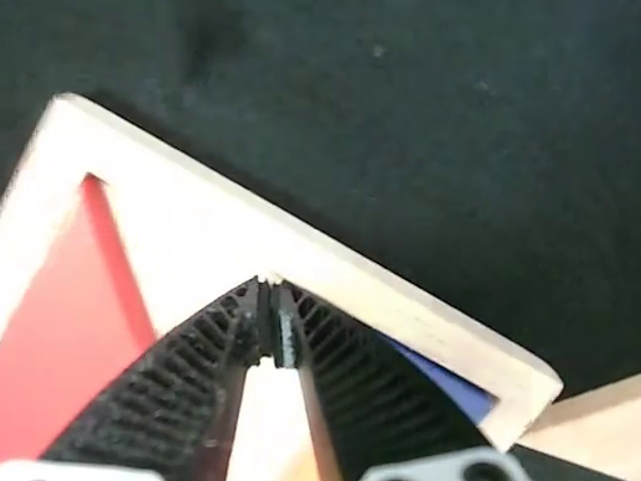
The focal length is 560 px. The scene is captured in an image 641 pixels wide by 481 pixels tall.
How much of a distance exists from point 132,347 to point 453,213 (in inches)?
2.98

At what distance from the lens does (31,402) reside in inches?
5.12

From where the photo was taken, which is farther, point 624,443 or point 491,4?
point 624,443

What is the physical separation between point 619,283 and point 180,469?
3.78 inches

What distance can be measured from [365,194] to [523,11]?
0.045m

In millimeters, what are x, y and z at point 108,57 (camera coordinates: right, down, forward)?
(-40, -35, 106)

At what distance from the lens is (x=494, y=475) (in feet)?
0.259

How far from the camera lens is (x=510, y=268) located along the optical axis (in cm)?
11.9

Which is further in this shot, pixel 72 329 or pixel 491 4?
pixel 72 329

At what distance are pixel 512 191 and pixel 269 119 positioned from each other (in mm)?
51

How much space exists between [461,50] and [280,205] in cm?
4.7

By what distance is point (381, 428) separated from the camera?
0.088m

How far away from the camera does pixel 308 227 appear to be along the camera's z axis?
0.116 metres

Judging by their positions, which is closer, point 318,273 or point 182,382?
point 182,382

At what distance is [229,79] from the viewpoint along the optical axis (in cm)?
10.7

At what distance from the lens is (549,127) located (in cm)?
11.0

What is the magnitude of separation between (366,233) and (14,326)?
0.261 feet

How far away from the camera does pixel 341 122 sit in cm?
11.0

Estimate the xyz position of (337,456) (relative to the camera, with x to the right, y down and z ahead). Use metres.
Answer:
(0.003, 0.032, 0.083)

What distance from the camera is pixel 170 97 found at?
0.356 ft

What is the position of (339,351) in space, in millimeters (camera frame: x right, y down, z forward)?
(4, 21, 106)
